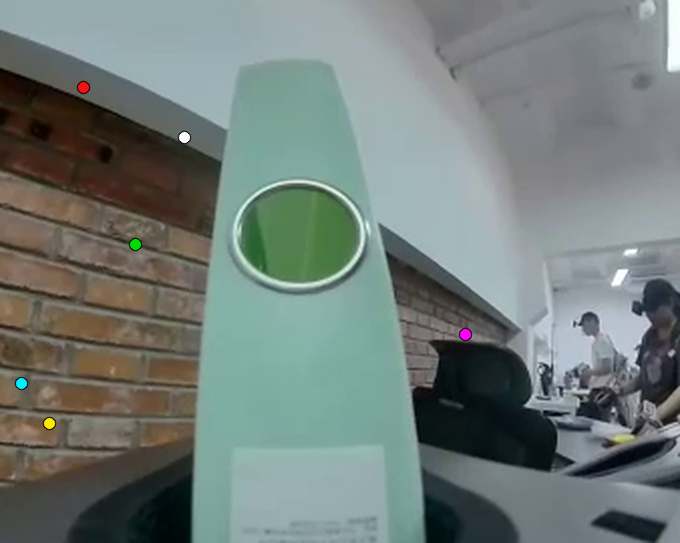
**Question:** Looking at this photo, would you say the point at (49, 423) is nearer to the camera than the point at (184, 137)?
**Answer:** Yes.

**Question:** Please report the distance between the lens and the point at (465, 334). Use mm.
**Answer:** 1634 mm.

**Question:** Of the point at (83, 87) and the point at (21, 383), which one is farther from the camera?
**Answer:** The point at (83, 87).

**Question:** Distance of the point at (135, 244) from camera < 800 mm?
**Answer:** Yes.

